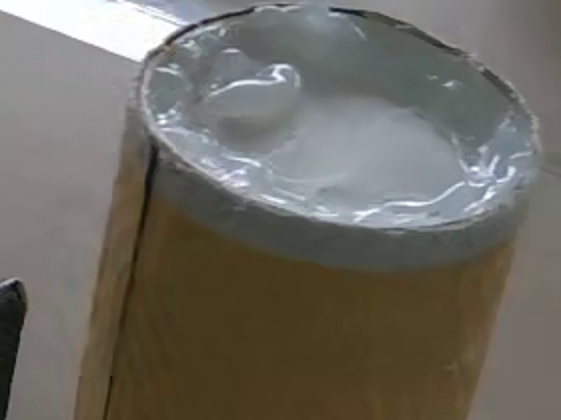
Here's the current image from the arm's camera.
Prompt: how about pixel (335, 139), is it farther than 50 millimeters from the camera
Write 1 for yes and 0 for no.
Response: 1

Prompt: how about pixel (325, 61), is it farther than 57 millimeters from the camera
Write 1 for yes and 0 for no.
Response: 1

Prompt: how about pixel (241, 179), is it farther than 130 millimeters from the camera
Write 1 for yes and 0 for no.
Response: 0

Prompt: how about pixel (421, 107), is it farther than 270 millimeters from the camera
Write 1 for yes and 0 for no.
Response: 0

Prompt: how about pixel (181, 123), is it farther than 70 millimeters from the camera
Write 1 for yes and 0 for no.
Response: 1

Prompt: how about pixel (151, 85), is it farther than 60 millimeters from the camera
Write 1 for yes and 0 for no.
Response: 1

